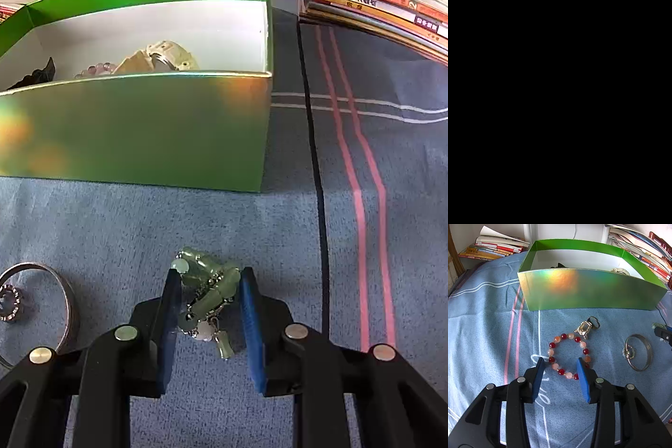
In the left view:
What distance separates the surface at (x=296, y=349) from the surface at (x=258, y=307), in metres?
0.022 metres.
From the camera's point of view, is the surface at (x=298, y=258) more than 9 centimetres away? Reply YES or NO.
YES.
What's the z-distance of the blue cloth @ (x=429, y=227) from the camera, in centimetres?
14.1 centimetres.
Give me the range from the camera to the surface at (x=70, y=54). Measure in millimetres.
252 millimetres.
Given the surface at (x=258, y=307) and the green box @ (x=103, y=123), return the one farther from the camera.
The green box @ (x=103, y=123).
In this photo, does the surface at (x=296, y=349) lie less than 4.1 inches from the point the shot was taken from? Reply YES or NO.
YES.
